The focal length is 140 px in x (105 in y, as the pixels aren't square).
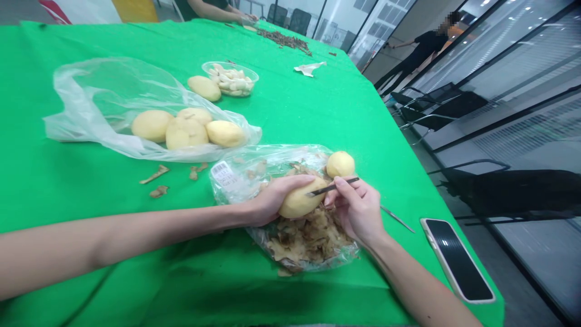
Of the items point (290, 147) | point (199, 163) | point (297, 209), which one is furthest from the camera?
point (290, 147)

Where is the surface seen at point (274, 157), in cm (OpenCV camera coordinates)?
(-4.2, -1.2, 28.1)

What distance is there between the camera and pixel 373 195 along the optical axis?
18.8cm

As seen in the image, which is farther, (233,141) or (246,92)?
(246,92)

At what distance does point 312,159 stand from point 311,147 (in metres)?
0.041

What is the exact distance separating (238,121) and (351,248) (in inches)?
13.70

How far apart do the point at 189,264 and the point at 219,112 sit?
309 millimetres

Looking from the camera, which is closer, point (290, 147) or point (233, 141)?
point (233, 141)

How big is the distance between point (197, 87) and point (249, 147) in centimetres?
26.3

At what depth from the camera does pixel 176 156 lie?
7.43 inches

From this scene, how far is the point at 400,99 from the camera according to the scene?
234.5 centimetres

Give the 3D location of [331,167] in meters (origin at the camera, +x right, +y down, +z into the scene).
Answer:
(0.070, 0.015, 0.278)

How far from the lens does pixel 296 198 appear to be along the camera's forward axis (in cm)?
17.7

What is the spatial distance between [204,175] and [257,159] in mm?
91

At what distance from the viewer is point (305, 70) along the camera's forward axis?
748 millimetres

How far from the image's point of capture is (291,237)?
0.665 feet

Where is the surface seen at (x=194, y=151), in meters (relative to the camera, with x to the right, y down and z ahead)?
(-0.144, -0.020, 0.201)

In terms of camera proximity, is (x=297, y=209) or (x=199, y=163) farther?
(x=199, y=163)

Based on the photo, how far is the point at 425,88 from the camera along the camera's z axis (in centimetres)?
396.3

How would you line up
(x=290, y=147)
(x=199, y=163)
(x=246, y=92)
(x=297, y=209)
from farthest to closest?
1. (x=246, y=92)
2. (x=290, y=147)
3. (x=199, y=163)
4. (x=297, y=209)

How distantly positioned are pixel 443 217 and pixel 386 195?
149mm

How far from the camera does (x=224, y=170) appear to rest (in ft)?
0.681

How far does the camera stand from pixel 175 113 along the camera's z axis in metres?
0.266
